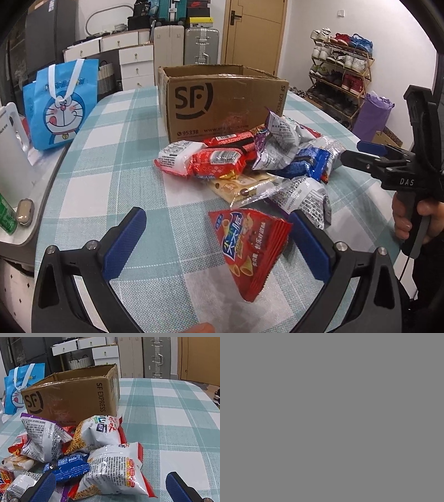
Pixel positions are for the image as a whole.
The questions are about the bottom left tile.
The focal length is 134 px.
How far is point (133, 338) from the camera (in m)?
1.277
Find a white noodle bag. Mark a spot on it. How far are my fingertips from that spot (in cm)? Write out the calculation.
Where the fingertips would meet: at (112, 472), depth ≈ 12.9 cm
White noodle bag: at (115, 470), depth ≈ 12.9 cm
Ahead = object depth - fingertip depth = 12.9 - 12.9 = 0.0 cm
Right of the fingertips ≈ 0.3 cm
Down from the fingertips ≈ -0.3 cm
Straight-line distance = sqrt(ahead^2 + right^2 + down^2) = sqrt(0.0^2 + 0.3^2 + (-0.3)^2) = 0.4 cm
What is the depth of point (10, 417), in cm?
59.2
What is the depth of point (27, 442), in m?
0.176
